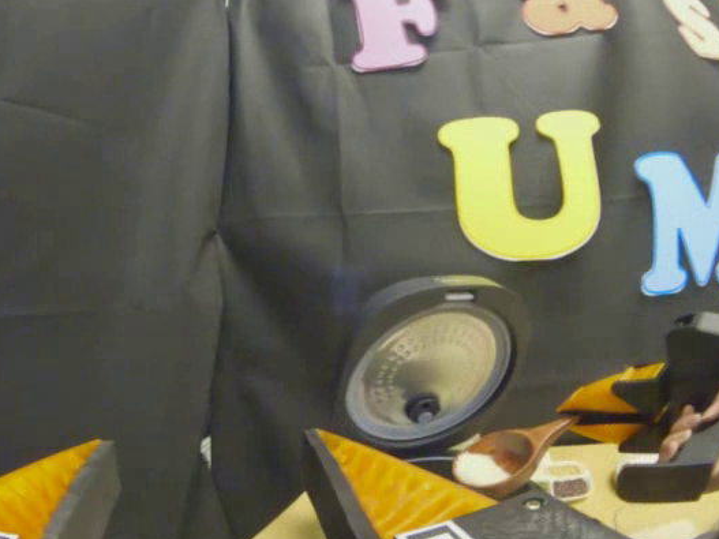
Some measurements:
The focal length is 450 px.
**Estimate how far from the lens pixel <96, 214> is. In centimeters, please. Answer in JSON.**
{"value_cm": 69.3}

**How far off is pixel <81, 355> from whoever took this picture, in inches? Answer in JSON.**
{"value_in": 25.8}

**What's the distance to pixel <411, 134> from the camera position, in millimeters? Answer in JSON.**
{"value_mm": 926}

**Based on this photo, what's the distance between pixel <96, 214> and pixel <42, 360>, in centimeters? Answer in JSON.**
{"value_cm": 33.0}

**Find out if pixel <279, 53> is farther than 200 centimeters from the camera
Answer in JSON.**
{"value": false}

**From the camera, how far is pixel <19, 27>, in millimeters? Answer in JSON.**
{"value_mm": 482}

